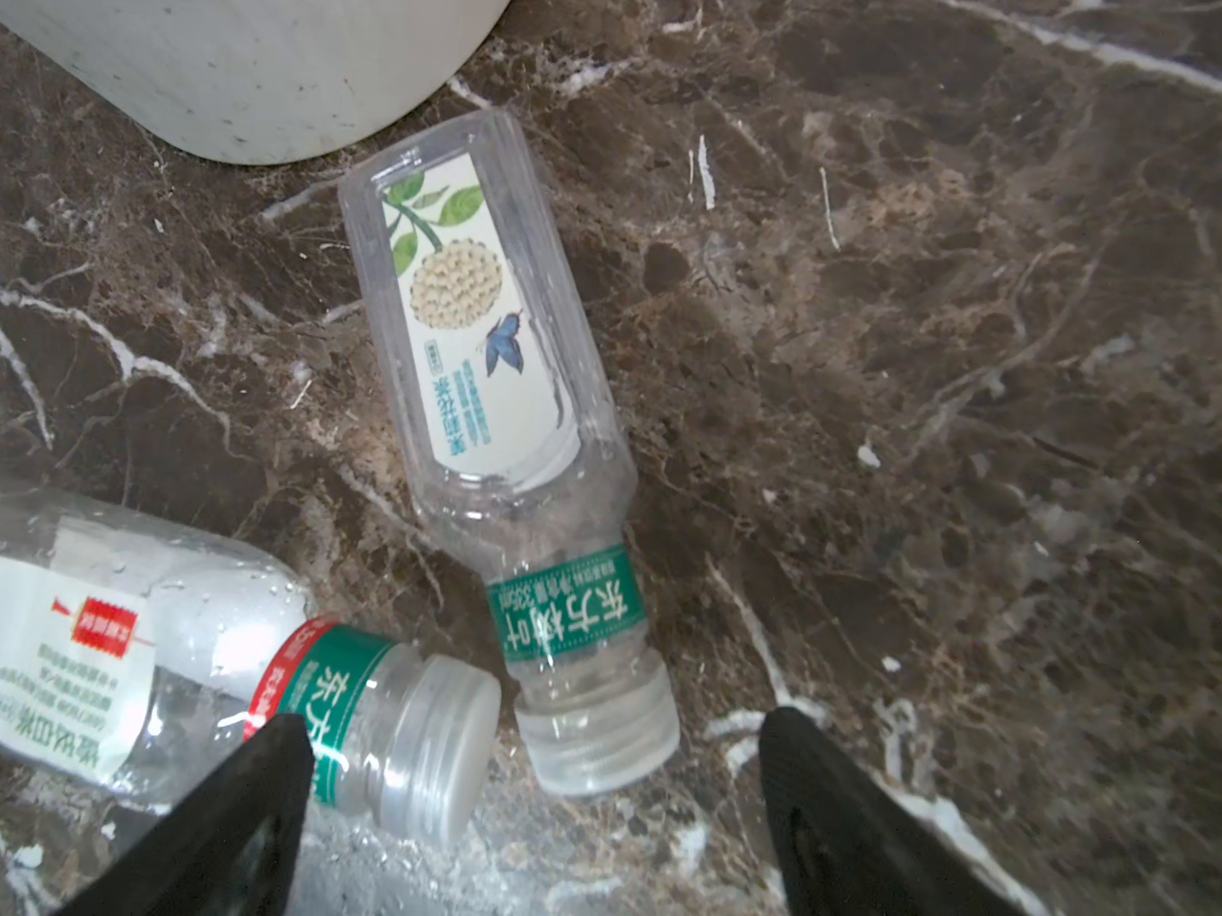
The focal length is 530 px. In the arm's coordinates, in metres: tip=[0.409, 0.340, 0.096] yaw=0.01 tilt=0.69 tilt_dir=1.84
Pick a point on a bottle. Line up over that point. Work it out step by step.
Bottle: at (522, 471)
Going straight down, the gripper lands at: (557, 691)
Error right in the picture ≈ -0.006 m
Error up in the picture ≈ 0.047 m
Picture right, in the arm's axes = (cos(yaw), sin(yaw)) = (cos(0.01), sin(0.01)) = (1.000, 0.010)
Picture up, in the arm's axes = (-sin(yaw), cos(yaw)) = (-0.010, 1.000)
Move = error right × picture right + error up × picture up = -0.006 × (1.000, 0.010) + 0.047 × (-0.010, 1.000) = (-0.006, 0.047) m
Goal = tip + move = (0.409, 0.340) + (-0.006, 0.047) = (0.403, 0.387) m
Distance to move = √((-0.006)² + 0.047²) = 0.047 m
Lined up before the move (within 0.02 m)? 0.047 ≥ 0.02, so no
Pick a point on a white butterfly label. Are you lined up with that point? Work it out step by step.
White butterfly label: at (490, 394)
Going straight down, the gripper lands at: (557, 691)
Error right in the picture ≈ -0.012 m
Error up in the picture ≈ 0.064 m
Picture right, in the arm's axes = (cos(yaw), sin(yaw)) = (cos(0.01), sin(0.01)) = (1.000, 0.010)
Picture up, in the arm's axes = (-sin(yaw), cos(yaw)) = (-0.010, 1.000)
Move = error right × picture right + error up × picture up = -0.012 × (1.000, 0.010) + 0.064 × (-0.010, 1.000) = (-0.013, 0.064) m
Goal = tip + move = (0.409, 0.340) + (-0.013, 0.064) = (0.396, 0.404) m
Distance to move = √((-0.013)² + 0.064²) = 0.065 m
Lined up (within 0.02 m)? 0.065 ≥ 0.02, so no
